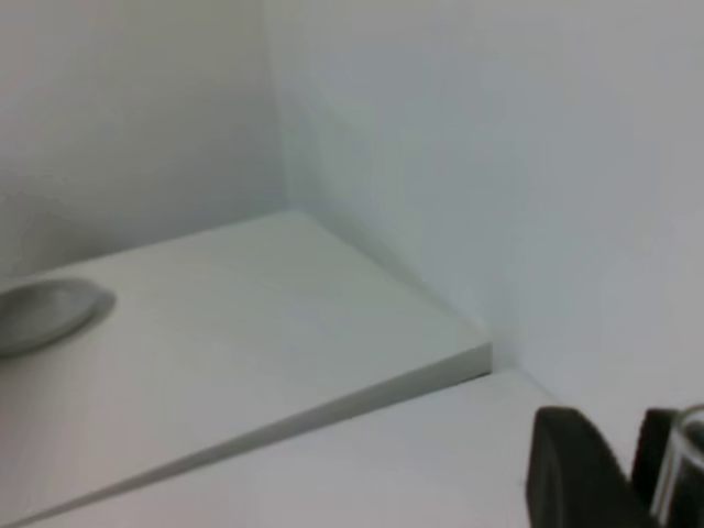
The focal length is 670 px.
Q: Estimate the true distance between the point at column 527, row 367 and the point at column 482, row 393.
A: 0.050 meters
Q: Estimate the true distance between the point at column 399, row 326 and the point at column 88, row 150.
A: 0.639 meters
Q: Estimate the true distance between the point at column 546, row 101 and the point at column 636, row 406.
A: 0.224 meters
